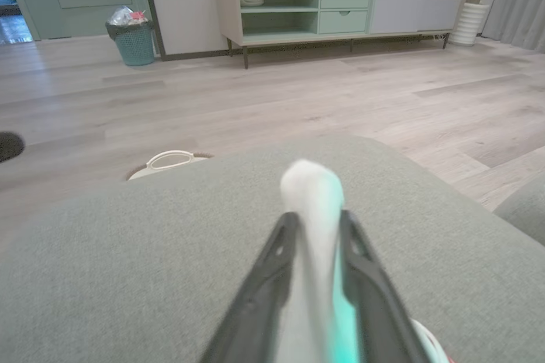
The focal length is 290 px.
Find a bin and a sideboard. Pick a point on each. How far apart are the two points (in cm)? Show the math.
Bin: at (131, 40), depth ≈ 170.0 cm
Sideboard: at (342, 7), depth ≈ 195.2 cm
Gap in the image plane ≈ 133.8 cm
Depth gap = 195.2 - 170.0 = 25.2 cm
Total distance = √(gap in the image plane² + depth gap²) = √(133.8² + 25.2²) = 136.2 cm
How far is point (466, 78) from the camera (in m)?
1.977
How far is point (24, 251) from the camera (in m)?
0.268
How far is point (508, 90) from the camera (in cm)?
182.2
